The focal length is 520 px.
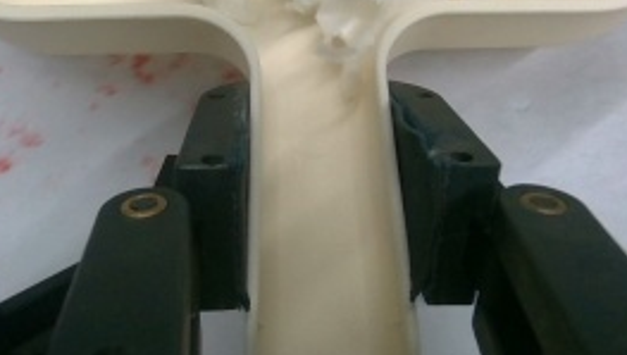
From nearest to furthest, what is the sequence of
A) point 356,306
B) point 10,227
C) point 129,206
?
point 129,206, point 356,306, point 10,227

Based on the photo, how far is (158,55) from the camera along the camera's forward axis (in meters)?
0.133

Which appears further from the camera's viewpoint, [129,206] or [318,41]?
[318,41]

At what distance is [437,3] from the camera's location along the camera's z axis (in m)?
0.091

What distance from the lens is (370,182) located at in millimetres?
98

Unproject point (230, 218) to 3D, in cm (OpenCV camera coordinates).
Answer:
(-1.2, 0.6, 7.3)

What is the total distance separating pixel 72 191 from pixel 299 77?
0.067 metres

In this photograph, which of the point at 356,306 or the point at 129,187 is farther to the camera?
the point at 129,187

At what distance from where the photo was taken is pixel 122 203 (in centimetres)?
7.0

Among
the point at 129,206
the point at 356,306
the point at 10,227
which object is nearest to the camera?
the point at 129,206

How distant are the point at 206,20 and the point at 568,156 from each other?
0.327ft

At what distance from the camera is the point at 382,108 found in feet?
0.306

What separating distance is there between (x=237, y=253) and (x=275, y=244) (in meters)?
0.021

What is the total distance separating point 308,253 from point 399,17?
1.79 inches

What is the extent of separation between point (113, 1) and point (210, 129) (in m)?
0.047

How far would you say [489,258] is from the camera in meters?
0.074

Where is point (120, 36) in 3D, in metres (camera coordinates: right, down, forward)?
(-0.036, -0.026, 0.093)

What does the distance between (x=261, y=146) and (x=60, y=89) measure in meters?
0.068

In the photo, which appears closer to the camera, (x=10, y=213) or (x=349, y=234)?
(x=349, y=234)

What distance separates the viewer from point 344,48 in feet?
0.336

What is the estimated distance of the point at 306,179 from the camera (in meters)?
0.099

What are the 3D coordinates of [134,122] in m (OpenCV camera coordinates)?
(-0.046, -0.014, 0.130)

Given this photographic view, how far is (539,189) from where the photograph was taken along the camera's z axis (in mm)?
77
